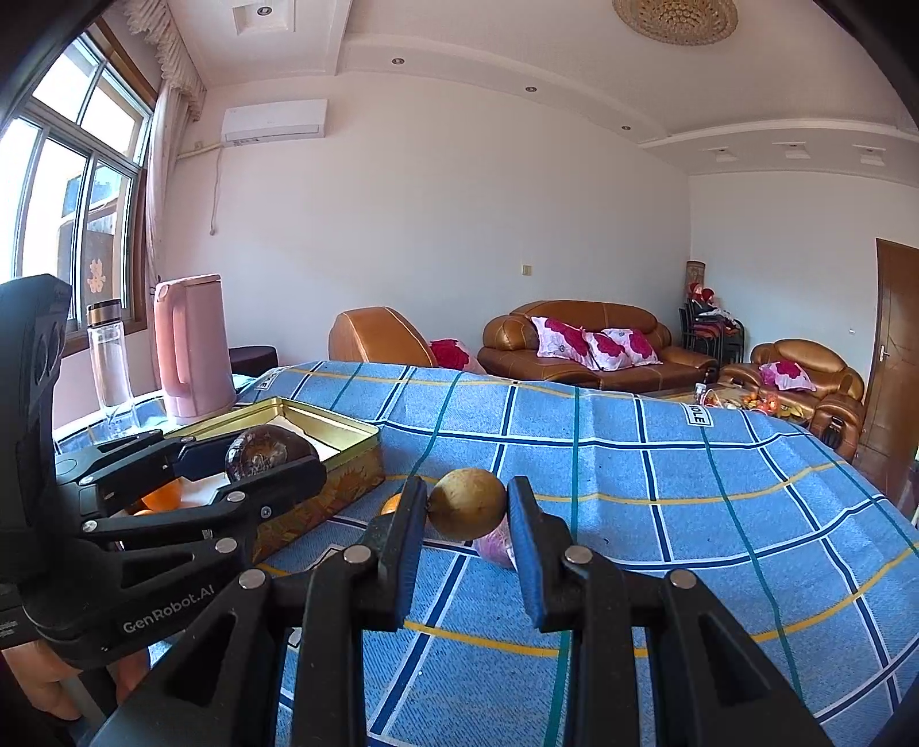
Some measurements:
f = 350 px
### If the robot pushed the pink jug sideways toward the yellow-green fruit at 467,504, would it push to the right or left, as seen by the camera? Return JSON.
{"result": "right"}

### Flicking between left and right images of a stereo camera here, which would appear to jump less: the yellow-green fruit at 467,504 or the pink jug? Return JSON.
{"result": "the pink jug"}

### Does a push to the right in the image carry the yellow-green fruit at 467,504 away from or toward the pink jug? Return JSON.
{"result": "away from"}

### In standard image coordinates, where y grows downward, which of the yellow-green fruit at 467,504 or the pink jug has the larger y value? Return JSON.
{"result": "the yellow-green fruit"}

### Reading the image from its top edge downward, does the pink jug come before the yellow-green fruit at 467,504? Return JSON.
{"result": "yes"}

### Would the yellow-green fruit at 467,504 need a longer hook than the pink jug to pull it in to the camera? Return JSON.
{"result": "no"}

